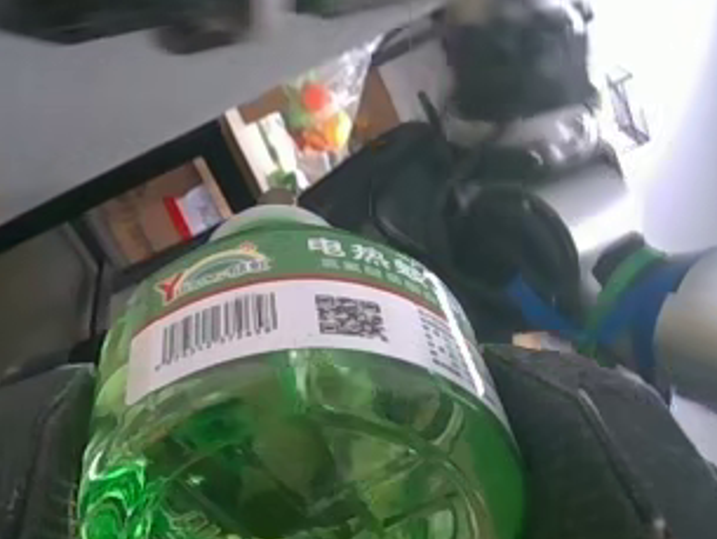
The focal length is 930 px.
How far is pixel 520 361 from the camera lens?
0.305ft

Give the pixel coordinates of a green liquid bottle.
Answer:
[297, 462]

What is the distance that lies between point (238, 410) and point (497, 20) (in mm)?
306

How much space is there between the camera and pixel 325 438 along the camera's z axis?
8.2 cm

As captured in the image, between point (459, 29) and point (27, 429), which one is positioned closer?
point (27, 429)

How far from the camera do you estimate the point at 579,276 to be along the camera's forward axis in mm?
373

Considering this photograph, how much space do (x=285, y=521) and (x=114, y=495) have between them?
1.7 centimetres

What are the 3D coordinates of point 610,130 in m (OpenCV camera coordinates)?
(0.096, -0.053, 0.381)

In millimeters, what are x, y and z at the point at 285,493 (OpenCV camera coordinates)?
(-7, 21, 85)

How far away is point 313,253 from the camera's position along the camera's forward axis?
9.3cm

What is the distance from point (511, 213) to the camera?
37.9cm

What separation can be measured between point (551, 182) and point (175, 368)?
31.2 centimetres

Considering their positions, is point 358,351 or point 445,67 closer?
point 358,351

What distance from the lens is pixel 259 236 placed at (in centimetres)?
9.9

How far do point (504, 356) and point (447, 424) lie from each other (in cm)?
1.7

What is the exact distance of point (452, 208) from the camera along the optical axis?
1.289ft

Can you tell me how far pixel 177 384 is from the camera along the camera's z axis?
0.078 meters

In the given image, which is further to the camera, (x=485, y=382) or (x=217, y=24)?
(x=217, y=24)
